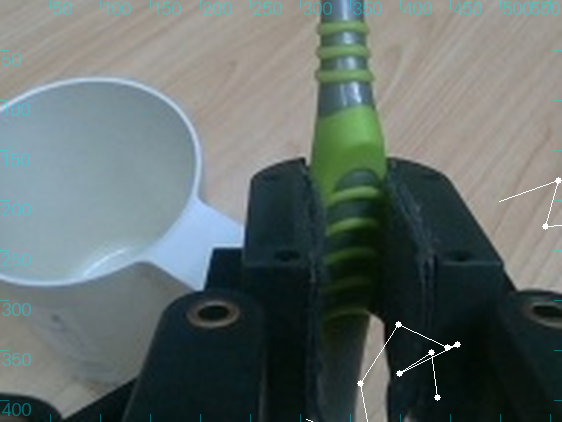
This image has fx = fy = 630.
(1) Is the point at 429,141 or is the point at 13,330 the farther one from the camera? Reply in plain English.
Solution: Seen from the camera, of the point at 429,141 and the point at 13,330 the further one is the point at 429,141.
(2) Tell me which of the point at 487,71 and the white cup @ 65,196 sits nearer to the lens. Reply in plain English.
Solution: Of the point at 487,71 and the white cup @ 65,196, the camera is closer to the white cup @ 65,196.
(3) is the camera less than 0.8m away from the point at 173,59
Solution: yep
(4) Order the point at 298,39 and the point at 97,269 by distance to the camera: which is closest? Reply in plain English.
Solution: Looking at the point at 298,39 and the point at 97,269, what sits nearer the lens is the point at 97,269.
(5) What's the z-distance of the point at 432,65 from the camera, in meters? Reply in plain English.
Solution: The camera sees the point at 432,65 at a depth of 0.343m.
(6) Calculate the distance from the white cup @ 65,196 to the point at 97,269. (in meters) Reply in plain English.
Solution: The point at 97,269 lies at a distance from the white cup @ 65,196 of about 0.038m.
